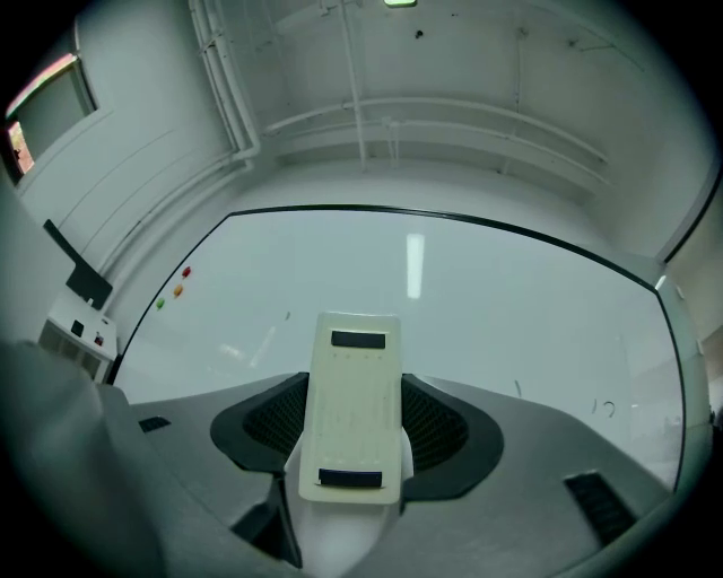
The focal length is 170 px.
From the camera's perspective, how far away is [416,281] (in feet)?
0.597

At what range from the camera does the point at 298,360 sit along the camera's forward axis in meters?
0.152

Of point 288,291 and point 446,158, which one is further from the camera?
point 446,158

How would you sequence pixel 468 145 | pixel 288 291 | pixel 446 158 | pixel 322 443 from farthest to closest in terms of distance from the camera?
1. pixel 446 158
2. pixel 468 145
3. pixel 288 291
4. pixel 322 443

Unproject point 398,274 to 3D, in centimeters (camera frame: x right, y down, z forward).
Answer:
(4.2, -1.5, 19.2)

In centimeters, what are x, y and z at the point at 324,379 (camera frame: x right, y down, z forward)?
(-2.2, 5.5, 9.5)

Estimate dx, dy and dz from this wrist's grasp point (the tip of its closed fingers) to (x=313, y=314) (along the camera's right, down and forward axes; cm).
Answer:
(-4.5, -2.4, 7.4)

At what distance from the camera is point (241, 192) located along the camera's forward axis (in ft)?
5.332

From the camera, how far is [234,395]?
0.202 feet

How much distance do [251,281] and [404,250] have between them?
0.230 meters

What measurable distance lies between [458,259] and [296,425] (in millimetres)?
222

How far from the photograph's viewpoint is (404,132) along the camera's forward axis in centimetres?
119.7

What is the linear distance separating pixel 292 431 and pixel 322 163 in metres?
2.298

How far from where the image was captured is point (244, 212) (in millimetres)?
435

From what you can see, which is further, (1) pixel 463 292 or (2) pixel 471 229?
(2) pixel 471 229

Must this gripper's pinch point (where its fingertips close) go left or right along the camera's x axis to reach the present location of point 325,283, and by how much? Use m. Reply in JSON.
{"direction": "left", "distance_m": 0.036}

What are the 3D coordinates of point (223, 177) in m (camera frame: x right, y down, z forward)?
(-1.491, -1.194, 1.355)

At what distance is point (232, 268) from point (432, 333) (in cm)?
33.9

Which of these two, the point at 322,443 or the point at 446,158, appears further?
the point at 446,158

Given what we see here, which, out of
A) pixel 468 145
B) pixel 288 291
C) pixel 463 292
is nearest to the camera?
pixel 463 292

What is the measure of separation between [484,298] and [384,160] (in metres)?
1.875

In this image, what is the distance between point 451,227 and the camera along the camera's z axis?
226 mm

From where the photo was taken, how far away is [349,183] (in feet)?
4.028

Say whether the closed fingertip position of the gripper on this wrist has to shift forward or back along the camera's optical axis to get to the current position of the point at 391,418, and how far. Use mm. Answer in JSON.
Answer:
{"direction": "back", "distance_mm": 21}

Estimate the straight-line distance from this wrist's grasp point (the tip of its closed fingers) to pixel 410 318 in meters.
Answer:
0.078

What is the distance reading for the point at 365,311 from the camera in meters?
0.172

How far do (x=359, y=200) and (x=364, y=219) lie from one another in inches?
34.64
